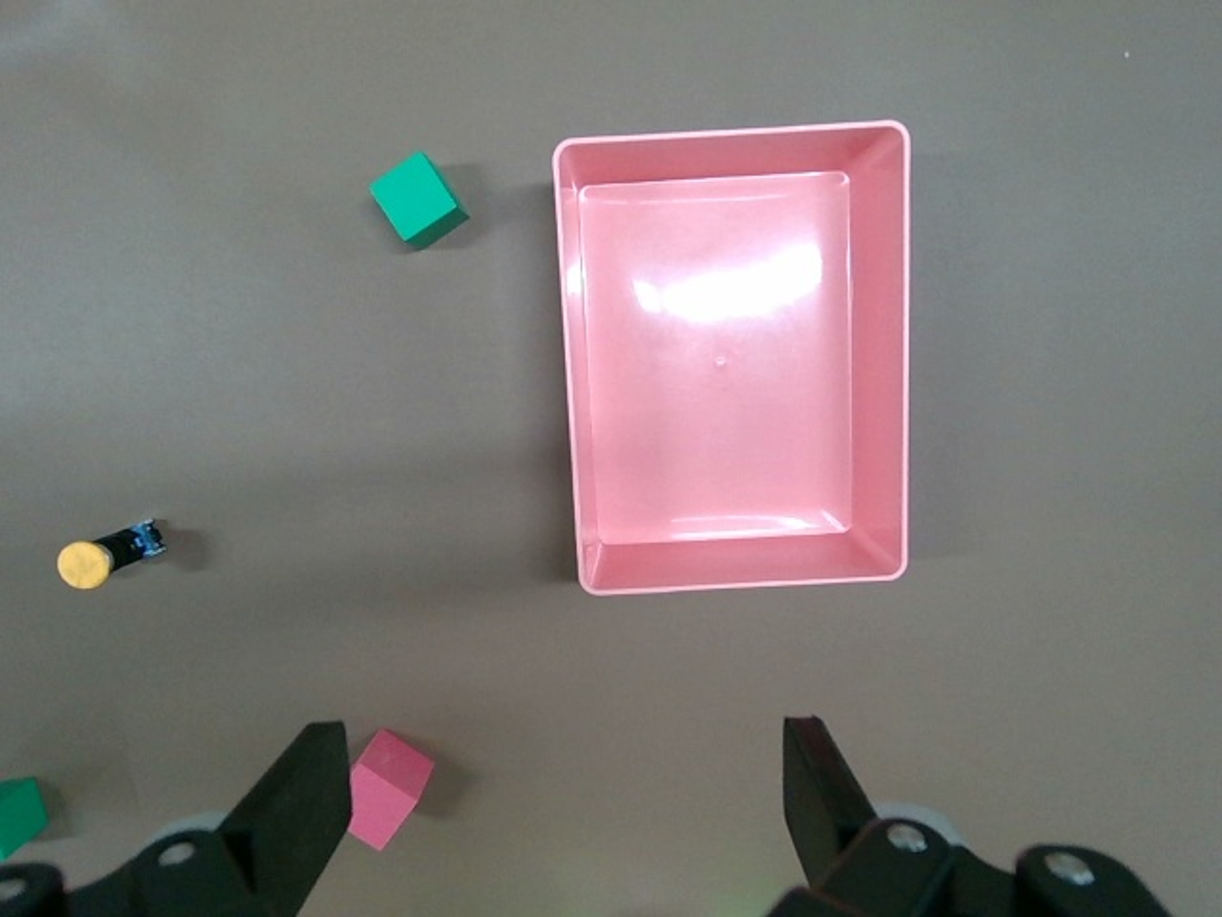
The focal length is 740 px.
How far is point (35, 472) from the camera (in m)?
0.63
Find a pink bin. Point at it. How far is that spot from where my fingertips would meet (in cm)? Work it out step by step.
Where the fingertips would meet: pixel (567, 730), depth: about 16.4 cm
Pink bin: pixel (873, 362), depth: about 57.3 cm
Forward = object depth - fingertip depth = 57.3 - 16.4 = 40.9 cm
Right of the fingertips: about 21.1 cm
Down from the fingertips: about -13.7 cm
Straight-line distance = sqrt(forward^2 + right^2 + down^2) = sqrt(40.9^2 + 21.1^2 + (-13.7)^2) = 48.0 cm
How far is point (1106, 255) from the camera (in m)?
0.59
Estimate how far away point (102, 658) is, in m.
0.66
